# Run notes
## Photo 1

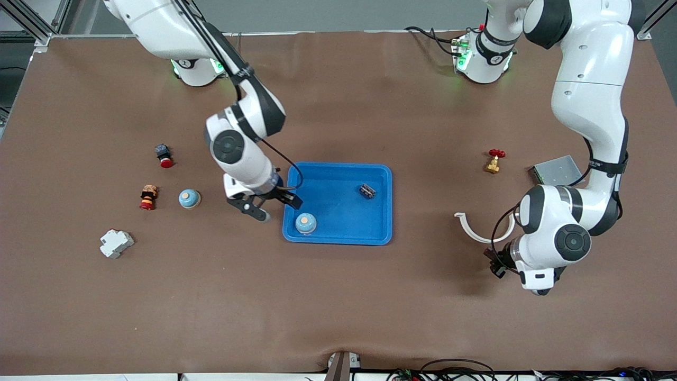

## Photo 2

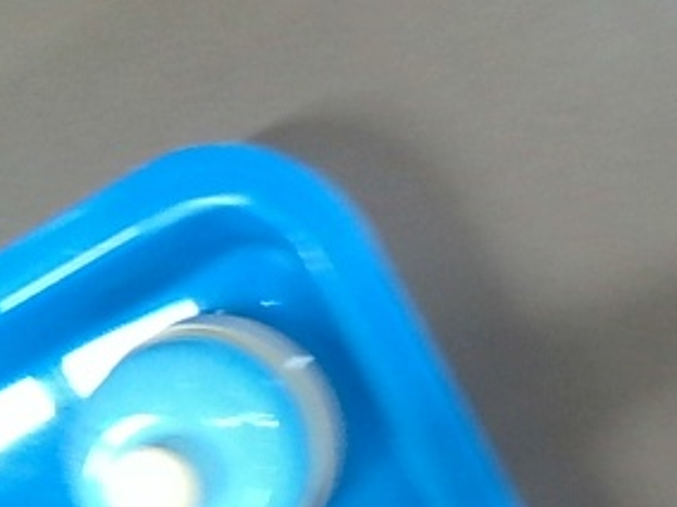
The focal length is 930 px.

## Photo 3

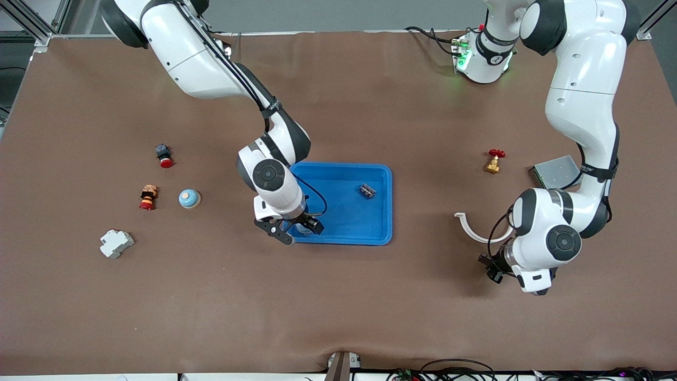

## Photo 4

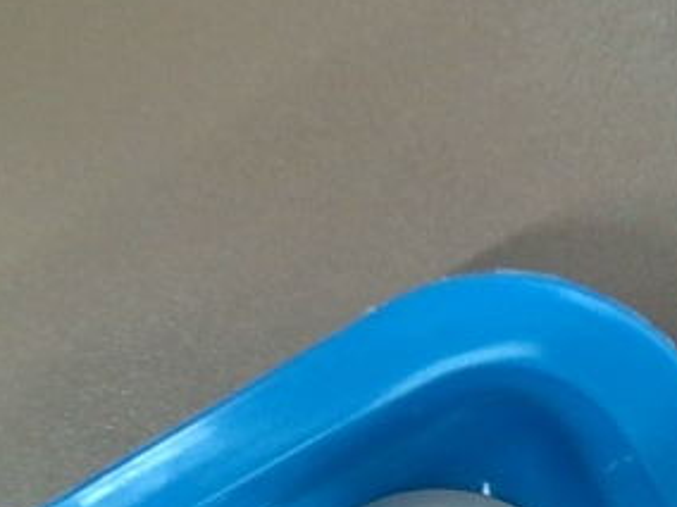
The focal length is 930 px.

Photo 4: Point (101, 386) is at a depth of 189 mm.
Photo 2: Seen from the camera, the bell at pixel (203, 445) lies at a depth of 205 mm.
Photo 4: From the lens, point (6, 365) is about 194 mm away.
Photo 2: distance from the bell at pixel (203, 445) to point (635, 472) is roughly 105 mm
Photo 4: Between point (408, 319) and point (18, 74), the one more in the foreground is point (408, 319).
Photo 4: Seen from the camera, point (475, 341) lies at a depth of 137 mm.
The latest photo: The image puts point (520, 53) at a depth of 168 mm.
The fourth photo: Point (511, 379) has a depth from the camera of 142 mm.
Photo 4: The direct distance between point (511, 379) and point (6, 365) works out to 107 mm.
